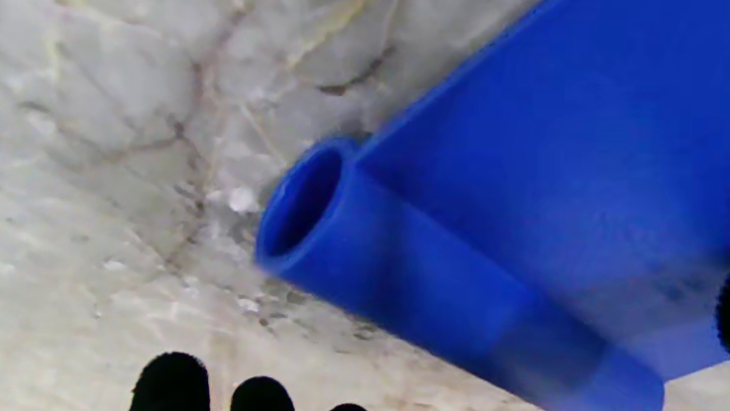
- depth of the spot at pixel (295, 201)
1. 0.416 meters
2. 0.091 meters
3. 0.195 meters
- 2. 0.091 meters
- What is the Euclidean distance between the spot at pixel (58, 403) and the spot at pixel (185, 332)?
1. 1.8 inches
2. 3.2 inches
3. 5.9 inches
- 3. 5.9 inches
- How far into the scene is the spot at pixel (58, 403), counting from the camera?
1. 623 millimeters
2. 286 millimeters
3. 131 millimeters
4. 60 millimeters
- 2. 286 millimeters
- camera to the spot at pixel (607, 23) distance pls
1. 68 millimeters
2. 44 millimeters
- 1. 68 millimeters
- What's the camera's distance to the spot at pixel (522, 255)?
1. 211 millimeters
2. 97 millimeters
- 2. 97 millimeters
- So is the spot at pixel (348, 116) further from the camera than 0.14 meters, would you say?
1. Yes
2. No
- 2. No
